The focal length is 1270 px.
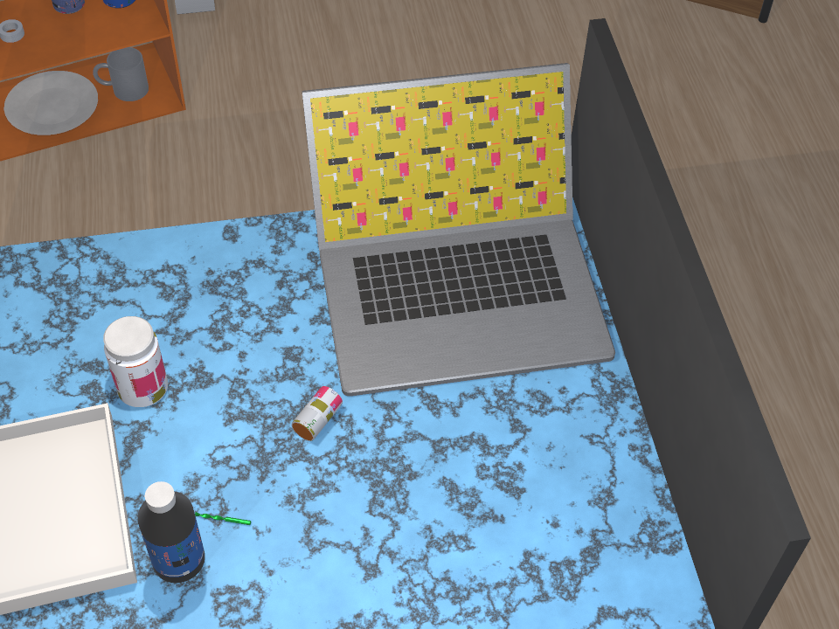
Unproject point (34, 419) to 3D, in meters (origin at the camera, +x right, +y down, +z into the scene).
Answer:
(-0.455, 0.124, 1.500)

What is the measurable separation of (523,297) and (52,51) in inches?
55.44

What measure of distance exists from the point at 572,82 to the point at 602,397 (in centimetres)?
148.0

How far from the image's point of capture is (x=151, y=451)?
1510 mm

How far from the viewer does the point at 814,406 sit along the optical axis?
93.73 inches

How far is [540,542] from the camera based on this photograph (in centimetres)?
144.8

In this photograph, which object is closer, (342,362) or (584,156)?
(342,362)

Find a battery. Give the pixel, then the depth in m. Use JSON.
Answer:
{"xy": [316, 413], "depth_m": 1.508}

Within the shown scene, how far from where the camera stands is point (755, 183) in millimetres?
2722

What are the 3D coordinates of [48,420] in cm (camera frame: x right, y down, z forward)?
(-43.9, 12.6, 150.4)

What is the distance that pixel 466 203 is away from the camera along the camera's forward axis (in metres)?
1.694

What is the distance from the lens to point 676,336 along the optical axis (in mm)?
1395

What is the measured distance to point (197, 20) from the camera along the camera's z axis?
9.857 feet

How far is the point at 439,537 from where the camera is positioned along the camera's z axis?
4.753ft

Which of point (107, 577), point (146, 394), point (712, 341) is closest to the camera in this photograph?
point (712, 341)

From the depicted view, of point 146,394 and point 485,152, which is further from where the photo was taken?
point 485,152

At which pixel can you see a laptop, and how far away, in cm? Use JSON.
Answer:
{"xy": [451, 229], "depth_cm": 170.5}

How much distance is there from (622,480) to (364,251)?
1.507 feet

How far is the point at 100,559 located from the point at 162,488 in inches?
6.72
